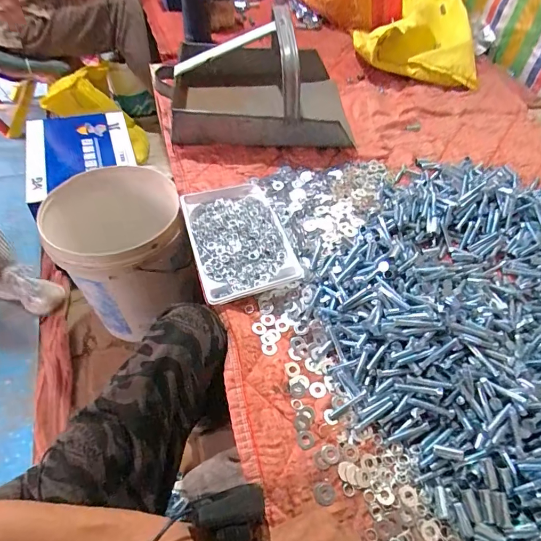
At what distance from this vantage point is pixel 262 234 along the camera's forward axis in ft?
2.122

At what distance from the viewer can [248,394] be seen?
1.631 ft

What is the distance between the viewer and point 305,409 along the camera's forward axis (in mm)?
497

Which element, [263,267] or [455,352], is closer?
[455,352]

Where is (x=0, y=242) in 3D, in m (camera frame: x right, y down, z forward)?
(-0.657, -0.067, 0.946)

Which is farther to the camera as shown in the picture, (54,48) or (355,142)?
(54,48)

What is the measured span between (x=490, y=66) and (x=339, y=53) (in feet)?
1.398

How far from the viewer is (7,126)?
4.566 feet

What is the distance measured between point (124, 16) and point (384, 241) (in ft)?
3.268

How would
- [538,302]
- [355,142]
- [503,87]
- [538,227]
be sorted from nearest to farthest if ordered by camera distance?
1. [538,302]
2. [538,227]
3. [355,142]
4. [503,87]

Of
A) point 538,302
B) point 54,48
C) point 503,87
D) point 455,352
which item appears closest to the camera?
point 455,352

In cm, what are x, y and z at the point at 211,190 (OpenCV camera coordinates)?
(-10.6, -14.5, 71.0)

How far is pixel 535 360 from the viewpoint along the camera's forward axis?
517mm

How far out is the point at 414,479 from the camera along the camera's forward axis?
450mm

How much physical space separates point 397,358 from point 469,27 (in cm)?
106.0

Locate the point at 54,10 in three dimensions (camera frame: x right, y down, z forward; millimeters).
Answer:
(-559, -671, 1032)

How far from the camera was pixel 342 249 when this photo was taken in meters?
0.623

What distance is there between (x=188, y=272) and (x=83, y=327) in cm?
41.2

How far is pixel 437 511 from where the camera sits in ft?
1.405

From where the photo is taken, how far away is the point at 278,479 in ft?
1.447

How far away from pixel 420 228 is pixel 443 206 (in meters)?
0.066

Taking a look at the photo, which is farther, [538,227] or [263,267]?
[538,227]

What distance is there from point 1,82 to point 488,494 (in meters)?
1.619
